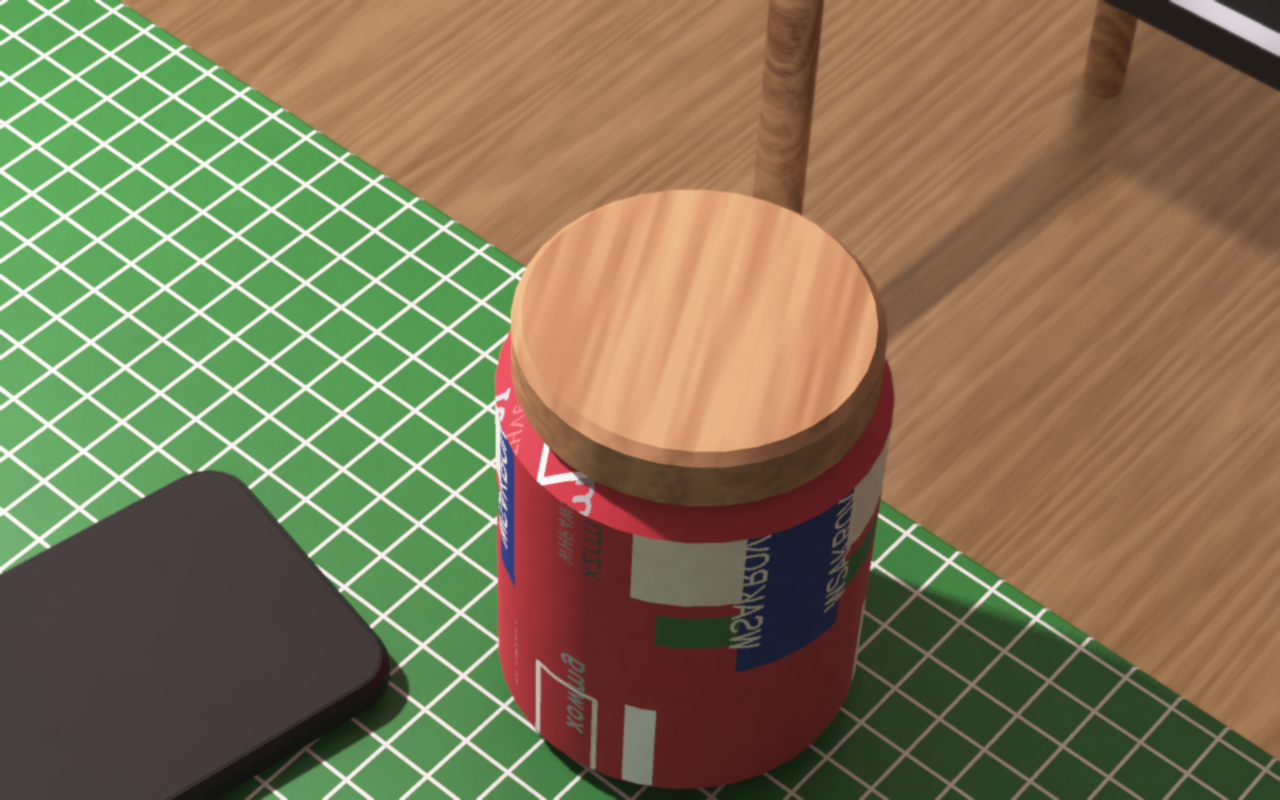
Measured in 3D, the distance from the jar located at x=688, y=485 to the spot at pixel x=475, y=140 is 134.3 cm.
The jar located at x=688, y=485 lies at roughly 51.0 cm from the camera.
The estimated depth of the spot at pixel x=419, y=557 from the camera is 62.3 cm.
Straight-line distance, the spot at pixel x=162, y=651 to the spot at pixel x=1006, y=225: 126.1 cm.
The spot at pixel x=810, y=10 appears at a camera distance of 143.5 cm.
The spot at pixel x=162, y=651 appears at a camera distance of 59.4 cm.
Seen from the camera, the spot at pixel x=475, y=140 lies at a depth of 183.5 cm.
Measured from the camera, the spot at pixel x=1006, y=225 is 179.9 cm away.
